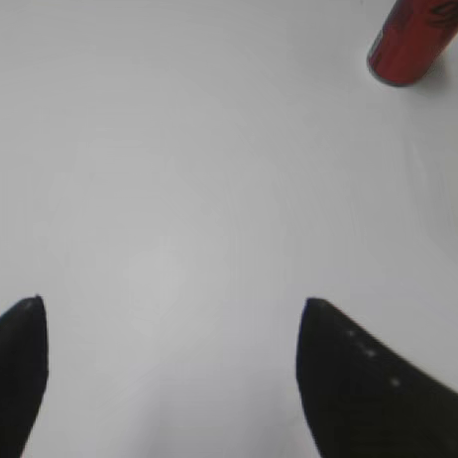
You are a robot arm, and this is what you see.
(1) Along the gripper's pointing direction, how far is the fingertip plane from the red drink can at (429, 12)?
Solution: ~31.3 centimeters.
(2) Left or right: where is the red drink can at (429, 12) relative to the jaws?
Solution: Right.
